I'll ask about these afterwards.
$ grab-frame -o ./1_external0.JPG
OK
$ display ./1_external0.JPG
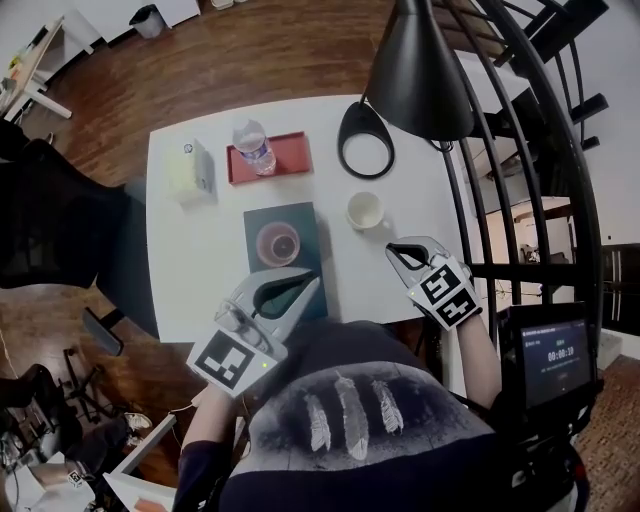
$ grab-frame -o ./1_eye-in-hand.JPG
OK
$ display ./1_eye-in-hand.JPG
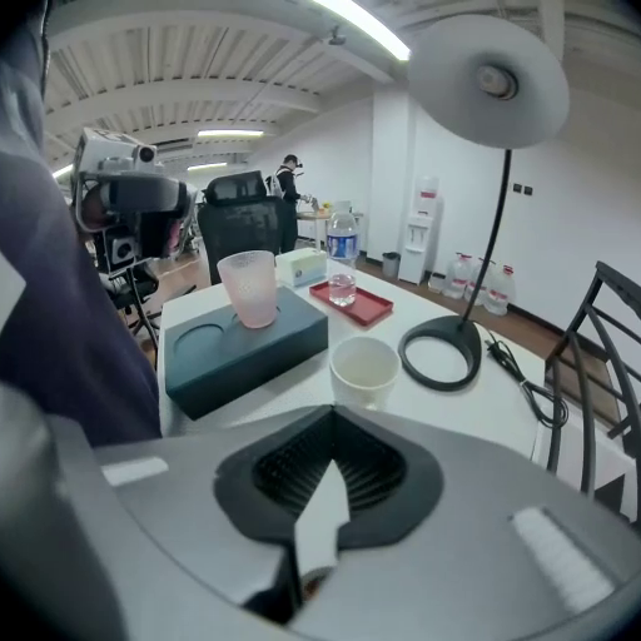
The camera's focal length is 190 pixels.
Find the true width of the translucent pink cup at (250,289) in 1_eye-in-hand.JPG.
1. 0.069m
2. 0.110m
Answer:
1
